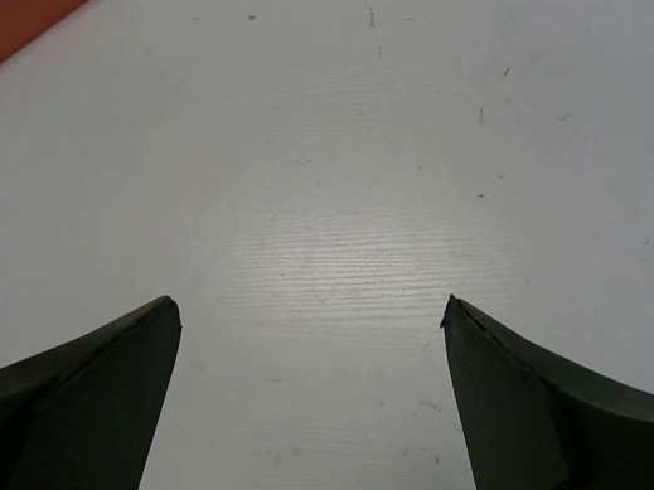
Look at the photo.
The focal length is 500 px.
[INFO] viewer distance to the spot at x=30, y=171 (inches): 18.0
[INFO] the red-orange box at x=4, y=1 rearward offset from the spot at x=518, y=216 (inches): 3.3
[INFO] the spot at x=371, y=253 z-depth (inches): 15.1
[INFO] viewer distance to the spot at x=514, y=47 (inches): 16.0
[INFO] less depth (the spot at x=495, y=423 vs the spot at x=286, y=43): spot at x=495, y=423
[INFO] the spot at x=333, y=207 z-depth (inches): 15.6
